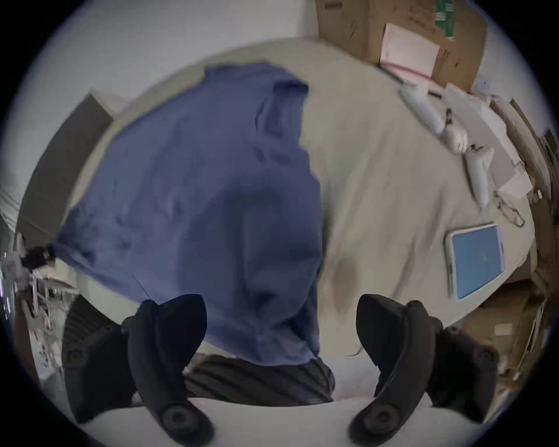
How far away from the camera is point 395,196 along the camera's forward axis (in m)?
0.133

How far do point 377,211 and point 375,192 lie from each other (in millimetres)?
18

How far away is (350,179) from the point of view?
143mm

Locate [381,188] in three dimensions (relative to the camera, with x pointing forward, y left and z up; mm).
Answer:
(136, -97, 34)

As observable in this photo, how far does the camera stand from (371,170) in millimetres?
143

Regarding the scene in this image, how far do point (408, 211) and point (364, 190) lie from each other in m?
0.052

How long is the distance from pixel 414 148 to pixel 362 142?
0.077m

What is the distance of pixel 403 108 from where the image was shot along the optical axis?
17.7cm

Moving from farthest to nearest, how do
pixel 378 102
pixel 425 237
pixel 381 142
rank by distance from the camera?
pixel 378 102 → pixel 381 142 → pixel 425 237

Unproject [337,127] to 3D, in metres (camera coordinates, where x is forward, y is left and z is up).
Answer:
(0.168, -0.069, 0.115)

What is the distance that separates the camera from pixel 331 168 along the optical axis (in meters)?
0.149

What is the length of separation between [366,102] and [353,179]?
16.1 cm

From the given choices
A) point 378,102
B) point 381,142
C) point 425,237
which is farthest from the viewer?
point 378,102

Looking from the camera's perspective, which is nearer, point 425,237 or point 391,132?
point 425,237

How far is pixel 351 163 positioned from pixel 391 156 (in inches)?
2.17

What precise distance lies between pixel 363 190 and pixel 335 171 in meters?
0.033

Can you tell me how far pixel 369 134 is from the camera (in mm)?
160

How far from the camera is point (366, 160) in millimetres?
148

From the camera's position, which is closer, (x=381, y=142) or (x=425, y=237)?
(x=425, y=237)

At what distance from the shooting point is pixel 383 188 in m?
0.136

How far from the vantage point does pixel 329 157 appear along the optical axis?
0.504 ft

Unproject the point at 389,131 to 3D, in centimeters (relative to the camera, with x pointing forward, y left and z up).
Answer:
(16.0, -14.2, 12.0)
